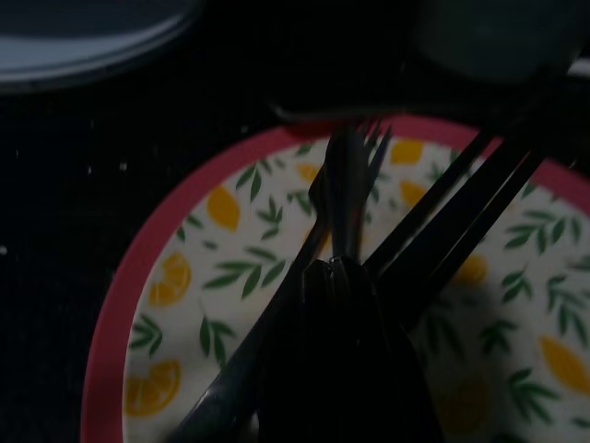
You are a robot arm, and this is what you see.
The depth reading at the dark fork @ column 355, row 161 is 163 millimeters.
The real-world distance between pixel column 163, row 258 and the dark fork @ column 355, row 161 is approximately 89 millimeters.
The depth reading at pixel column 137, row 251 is 132 millimeters.
